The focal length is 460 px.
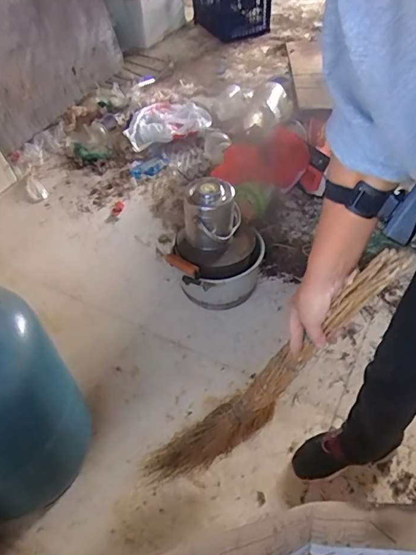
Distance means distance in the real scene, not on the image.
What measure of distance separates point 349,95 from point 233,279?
0.865m

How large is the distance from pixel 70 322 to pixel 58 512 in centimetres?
48.0

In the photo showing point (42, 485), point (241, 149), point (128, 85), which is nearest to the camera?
point (42, 485)

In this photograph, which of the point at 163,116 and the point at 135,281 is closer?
the point at 135,281

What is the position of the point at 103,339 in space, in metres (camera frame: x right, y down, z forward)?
(-0.280, 0.167, 1.263)

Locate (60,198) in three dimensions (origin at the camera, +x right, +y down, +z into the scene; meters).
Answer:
(-0.536, -0.288, 1.695)

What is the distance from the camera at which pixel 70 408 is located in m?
0.920

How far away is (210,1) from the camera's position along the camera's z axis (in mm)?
2090

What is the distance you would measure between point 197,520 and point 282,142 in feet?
3.596

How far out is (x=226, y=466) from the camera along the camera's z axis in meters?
1.051

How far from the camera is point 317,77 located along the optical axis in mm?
1400

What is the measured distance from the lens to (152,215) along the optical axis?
5.445ft

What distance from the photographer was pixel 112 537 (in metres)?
0.978

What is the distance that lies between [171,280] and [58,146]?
88.9 cm

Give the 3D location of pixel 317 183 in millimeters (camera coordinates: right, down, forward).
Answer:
(375, -323, 1552)

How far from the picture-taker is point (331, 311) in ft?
1.832

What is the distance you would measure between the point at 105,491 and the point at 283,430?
418 millimetres

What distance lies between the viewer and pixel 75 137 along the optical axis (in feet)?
6.270

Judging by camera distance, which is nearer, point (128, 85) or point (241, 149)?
point (241, 149)

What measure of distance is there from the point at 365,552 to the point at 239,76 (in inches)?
77.09

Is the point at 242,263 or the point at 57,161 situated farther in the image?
the point at 57,161

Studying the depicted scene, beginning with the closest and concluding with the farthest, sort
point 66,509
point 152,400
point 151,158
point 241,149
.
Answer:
1. point 66,509
2. point 152,400
3. point 241,149
4. point 151,158

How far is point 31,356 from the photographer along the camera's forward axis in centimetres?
80.6
